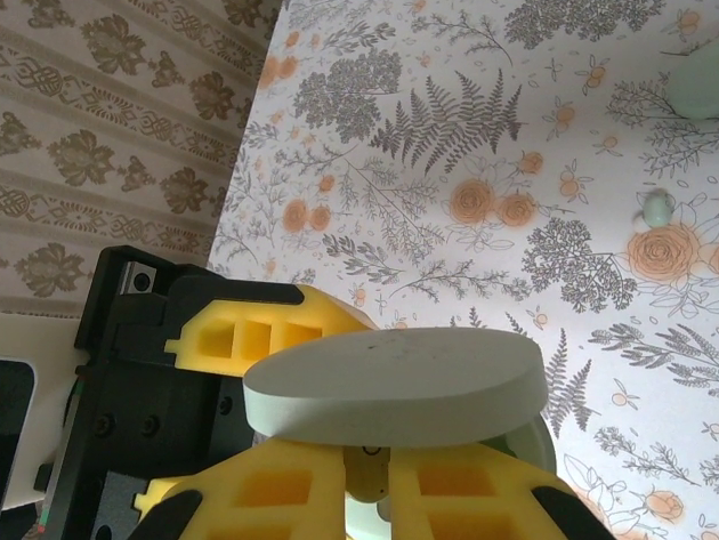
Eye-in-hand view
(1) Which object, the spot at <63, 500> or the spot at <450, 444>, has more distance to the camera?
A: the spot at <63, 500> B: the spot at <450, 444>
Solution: A
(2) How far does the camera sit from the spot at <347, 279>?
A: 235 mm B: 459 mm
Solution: B
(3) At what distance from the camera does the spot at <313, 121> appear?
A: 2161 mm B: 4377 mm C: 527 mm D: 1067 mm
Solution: C
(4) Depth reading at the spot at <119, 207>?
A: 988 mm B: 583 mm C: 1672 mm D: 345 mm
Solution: B
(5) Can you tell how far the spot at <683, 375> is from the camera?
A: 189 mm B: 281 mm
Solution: B
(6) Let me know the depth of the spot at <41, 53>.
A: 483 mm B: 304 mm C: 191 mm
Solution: A
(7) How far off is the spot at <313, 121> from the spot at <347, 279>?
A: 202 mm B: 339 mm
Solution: A
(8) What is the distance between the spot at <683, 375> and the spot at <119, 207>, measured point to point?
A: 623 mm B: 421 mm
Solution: A
